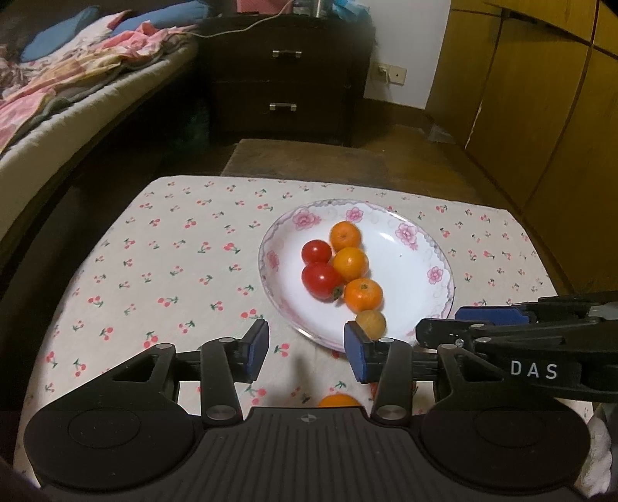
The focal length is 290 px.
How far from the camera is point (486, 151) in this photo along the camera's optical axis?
2.855 ft

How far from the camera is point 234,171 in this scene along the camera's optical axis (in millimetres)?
429

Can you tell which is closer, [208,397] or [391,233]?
[208,397]

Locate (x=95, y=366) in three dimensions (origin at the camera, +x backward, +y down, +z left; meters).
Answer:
(-0.189, 0.092, 0.185)

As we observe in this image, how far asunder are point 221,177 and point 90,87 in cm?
28.4

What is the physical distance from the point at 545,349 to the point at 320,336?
165 millimetres

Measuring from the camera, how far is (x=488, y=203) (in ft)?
2.95

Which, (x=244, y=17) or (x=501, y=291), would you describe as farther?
(x=244, y=17)

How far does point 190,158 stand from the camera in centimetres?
83.3

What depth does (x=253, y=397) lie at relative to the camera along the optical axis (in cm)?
20.2

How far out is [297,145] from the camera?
0.51 metres

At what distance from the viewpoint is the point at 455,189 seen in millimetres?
980

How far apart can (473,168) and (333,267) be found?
101.9cm

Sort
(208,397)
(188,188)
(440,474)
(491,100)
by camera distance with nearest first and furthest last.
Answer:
(440,474), (208,397), (188,188), (491,100)

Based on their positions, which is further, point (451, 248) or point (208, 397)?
point (451, 248)

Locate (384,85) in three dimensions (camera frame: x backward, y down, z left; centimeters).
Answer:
(-120.1, -86.6, -37.8)

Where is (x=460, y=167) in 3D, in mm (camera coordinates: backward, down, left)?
(-1054, -394, -643)

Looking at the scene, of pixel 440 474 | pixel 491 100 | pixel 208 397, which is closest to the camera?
pixel 440 474

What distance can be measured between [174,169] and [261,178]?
456 millimetres

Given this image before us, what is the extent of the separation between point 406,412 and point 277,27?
1.01 metres

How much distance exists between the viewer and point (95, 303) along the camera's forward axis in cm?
23.0

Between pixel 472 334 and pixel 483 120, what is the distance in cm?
108.3

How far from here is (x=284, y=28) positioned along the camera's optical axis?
69.9 centimetres
